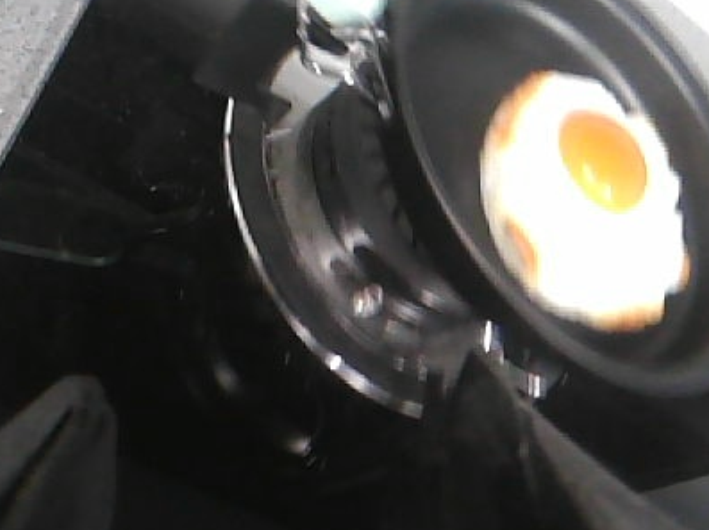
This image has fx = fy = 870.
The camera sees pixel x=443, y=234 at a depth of 24.8 cm.
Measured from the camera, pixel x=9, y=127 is 27.2 cm away.
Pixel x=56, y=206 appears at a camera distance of 26.9 cm.
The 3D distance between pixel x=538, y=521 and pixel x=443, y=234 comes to 15.6 cm.
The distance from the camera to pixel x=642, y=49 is 35.6 cm.
